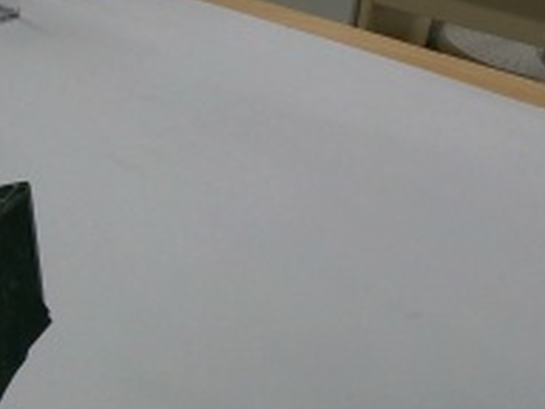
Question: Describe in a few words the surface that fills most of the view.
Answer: A plain, pale grey-white tabletop

Question: Not the pixel distance, the real one: how far is the surface at (109, 234) from the white table at (296, 157)? Round it.
Answer: Straight line: 11 cm.

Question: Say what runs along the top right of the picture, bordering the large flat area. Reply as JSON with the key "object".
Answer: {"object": "light wooden edge strip"}

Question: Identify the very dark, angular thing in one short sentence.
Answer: It looks like part of a black gripper finger or jaw, though it's only partly in view.

